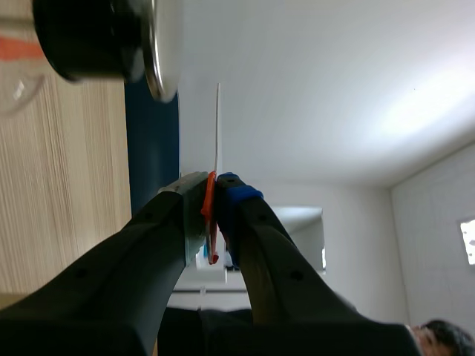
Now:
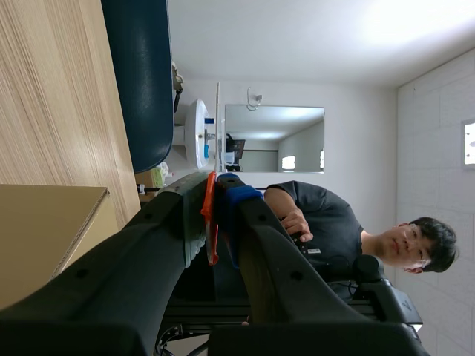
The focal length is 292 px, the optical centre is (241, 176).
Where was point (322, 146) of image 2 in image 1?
[322, 244]
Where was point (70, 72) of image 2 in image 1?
[94, 181]
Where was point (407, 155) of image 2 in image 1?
[409, 254]
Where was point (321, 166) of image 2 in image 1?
[323, 266]
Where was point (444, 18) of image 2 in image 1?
[420, 131]
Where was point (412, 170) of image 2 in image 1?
[417, 271]
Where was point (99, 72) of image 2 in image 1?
[117, 180]
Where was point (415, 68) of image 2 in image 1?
[403, 171]
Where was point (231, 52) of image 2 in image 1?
[233, 156]
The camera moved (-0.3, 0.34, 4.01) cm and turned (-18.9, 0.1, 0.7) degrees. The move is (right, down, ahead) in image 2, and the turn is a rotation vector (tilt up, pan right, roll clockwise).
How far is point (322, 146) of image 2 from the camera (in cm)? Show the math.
In image 1: (322, 244)
Lens distortion: small
Without the rotation = (322, 244) rotated by (18.9, -0.1, -0.7) degrees = (320, 145)
Disparity in x = 320 - 322 = -2 px, too small to triangulate
Estimated depth ≈ 263.7 cm
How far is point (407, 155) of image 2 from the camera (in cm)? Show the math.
In image 1: (409, 254)
Lens distortion: small
Without the rotation = (409, 254) rotated by (18.9, -0.1, -0.7) degrees = (404, 154)
Disparity in x = 404 - 407 = -3 px, too small to triangulate
Estimated depth ≈ 247.4 cm
